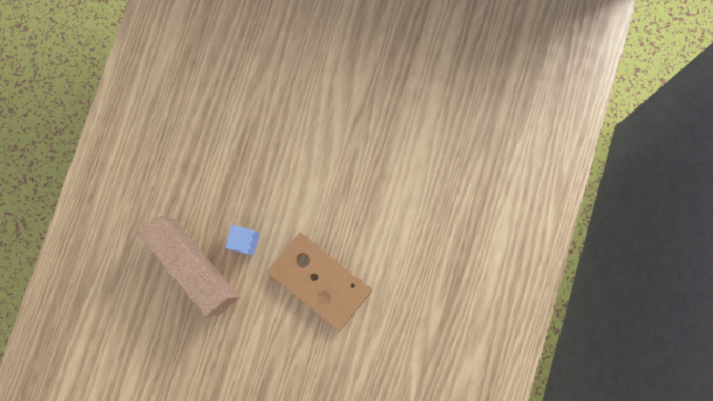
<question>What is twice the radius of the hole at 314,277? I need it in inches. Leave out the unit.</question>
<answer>0.4</answer>
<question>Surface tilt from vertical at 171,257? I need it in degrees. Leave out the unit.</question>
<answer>90</answer>
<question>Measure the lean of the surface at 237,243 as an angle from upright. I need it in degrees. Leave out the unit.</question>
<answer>90</answer>
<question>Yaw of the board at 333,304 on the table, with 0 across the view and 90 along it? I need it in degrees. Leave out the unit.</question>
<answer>39</answer>
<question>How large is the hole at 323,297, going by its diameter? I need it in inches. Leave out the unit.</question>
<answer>0.8</answer>
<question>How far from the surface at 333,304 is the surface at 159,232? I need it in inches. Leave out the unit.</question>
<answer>9.9</answer>
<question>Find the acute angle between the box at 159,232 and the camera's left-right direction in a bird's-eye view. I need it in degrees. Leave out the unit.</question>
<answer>50</answer>
